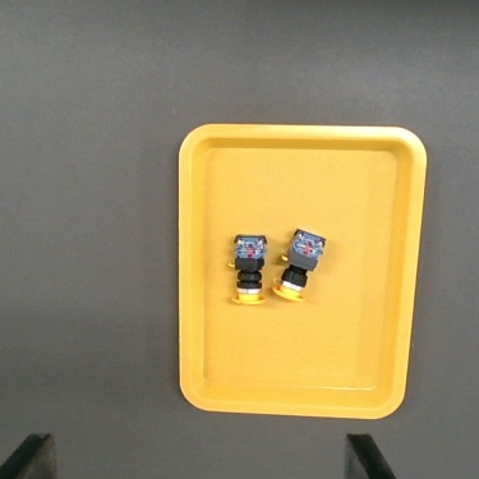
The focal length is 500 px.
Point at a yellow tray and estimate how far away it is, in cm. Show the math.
Position in the image: (208, 354)
Endpoints: (294, 415), (303, 126)
Size in pixels = sqrt((303 - 294)^2 + (415 - 126)^2) = 289 px
Real size ≈ 33.5 cm
Distance = focal length * real size / size in pixels = 500 * 33.5 / 289 = 58.0 cm
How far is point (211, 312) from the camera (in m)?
0.600
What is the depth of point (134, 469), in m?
0.655
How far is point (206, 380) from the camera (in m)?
0.616
